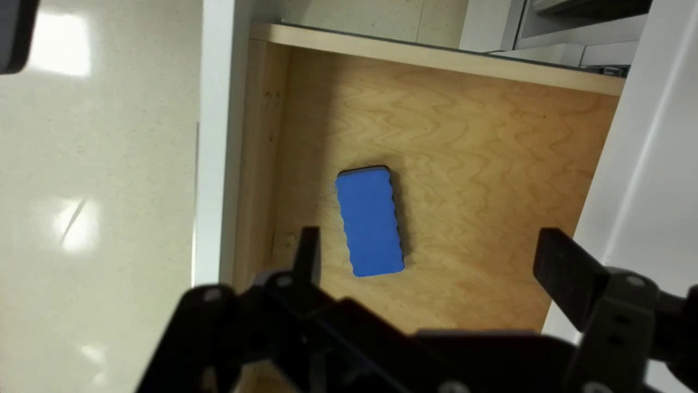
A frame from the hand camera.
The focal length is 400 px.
measured depth of the spot at pixel 257,104: 11.0 in
the spot at pixel 167,281 vs the spot at pixel 122,42 depth delta: 8.2 in
measured depth of the spot at pixel 360,262: 16.6 in
the spot at pixel 411,130 z distance from camera: 15.4 in
distance from camera to the spot at pixel 110,75: 46.5 in
the spot at pixel 25,134 camera depth: 48.9 in
